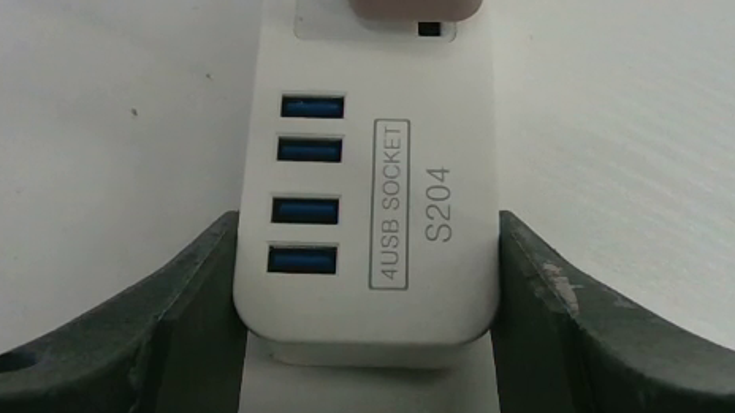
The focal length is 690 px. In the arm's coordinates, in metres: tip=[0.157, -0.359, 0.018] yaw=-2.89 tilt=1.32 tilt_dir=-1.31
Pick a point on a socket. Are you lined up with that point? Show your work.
Socket: pixel (371, 219)
Where the gripper would land, going straight down: (372, 226)
Gap right in the picture ~ 0.001 m
Gap up in the picture ~ -0.005 m
Picture right, in the arm's axes = (cos(yaw), sin(yaw)) = (cos(-2.89), sin(-2.89)) = (-0.969, -0.249)
Picture up, in the arm's axes = (-sin(yaw), cos(yaw)) = (0.249, -0.969)
Move = gap right * picture right + gap up * picture up = 0.001 * (-0.969, -0.249) + (-0.005) * (0.249, -0.969) = (-0.002, 0.005) m
Target = tip + move = (0.157, -0.359) + (-0.002, 0.005) = (0.155, -0.354) m
Distance to move = sqrt((-0.002)**2 + 0.005**2) = 0.005 m
Lined up (within 0.02 m)? 0.005 < 0.02, so yes
